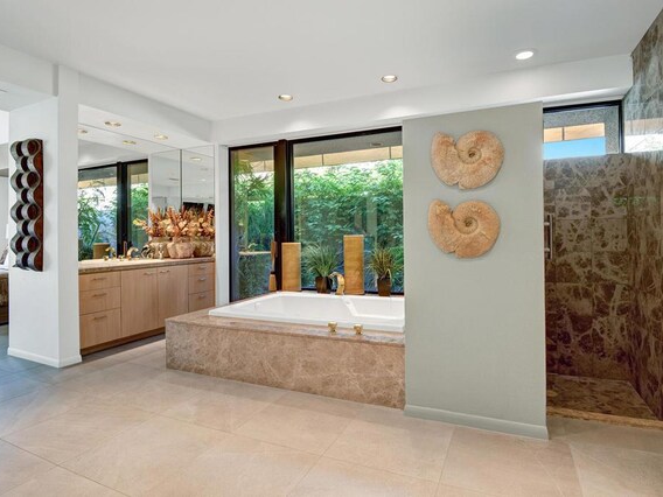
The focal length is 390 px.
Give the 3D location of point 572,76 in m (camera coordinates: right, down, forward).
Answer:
(2.02, -1.45, 3.23)

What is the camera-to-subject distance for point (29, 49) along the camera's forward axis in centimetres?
307

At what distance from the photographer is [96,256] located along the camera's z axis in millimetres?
5525

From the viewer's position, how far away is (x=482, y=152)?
6.92 ft

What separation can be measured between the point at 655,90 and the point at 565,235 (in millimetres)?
1242

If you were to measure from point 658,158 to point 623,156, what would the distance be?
2.32 feet

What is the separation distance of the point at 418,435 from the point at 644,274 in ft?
7.06

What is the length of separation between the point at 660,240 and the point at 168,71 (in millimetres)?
4003

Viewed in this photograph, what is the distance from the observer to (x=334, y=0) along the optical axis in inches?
95.9

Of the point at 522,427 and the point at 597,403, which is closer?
the point at 522,427

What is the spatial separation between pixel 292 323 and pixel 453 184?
1555mm

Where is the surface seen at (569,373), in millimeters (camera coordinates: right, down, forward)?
(2084, 1101, 3372)

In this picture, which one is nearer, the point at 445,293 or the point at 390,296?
the point at 445,293

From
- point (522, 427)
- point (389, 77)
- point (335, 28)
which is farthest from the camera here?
point (389, 77)

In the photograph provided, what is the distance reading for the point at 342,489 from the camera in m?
1.67

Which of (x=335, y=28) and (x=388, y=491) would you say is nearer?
(x=388, y=491)

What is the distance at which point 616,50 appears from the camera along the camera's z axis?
3.01 metres

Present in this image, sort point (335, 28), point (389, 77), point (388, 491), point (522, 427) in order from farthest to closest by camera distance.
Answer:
1. point (389, 77)
2. point (335, 28)
3. point (522, 427)
4. point (388, 491)

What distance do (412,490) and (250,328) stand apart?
65.0 inches

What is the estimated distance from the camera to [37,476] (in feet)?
5.99

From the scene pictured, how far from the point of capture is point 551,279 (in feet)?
11.2

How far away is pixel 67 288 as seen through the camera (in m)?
3.44

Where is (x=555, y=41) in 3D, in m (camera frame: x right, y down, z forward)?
(1.68, -1.55, 2.89)
